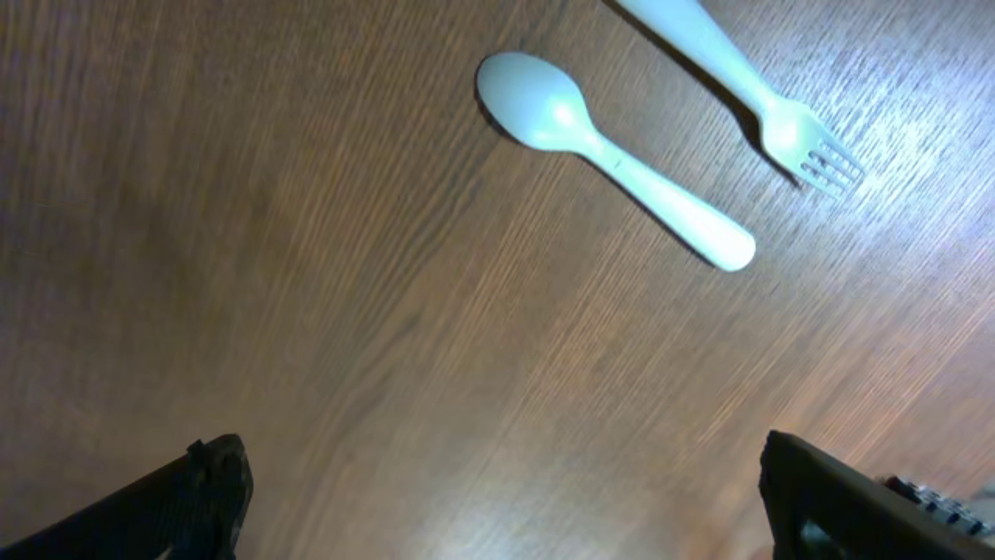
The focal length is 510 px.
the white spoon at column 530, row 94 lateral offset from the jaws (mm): 15 right
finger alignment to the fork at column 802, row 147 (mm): 142 right; 30 up
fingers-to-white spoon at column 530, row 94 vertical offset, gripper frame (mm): 53 up
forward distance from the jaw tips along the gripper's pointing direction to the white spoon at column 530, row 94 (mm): 158
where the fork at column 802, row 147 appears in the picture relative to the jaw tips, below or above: above
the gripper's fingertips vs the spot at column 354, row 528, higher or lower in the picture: higher
